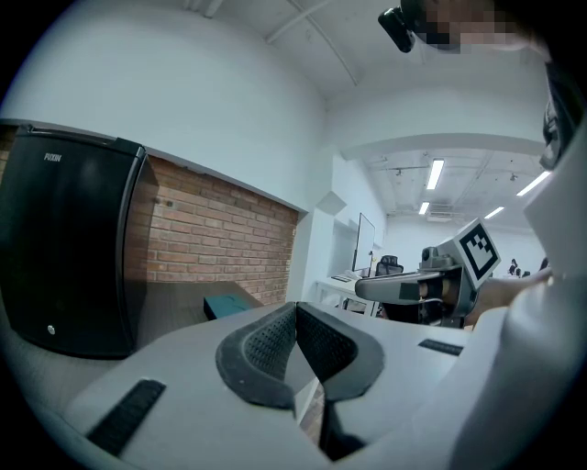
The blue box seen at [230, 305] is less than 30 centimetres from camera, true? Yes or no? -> No
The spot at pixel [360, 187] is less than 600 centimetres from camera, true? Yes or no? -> Yes
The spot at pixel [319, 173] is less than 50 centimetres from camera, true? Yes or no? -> No
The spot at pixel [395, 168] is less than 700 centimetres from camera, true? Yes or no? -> Yes
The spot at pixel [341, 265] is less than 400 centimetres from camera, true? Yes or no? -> Yes
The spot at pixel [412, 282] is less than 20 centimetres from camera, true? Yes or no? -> Yes
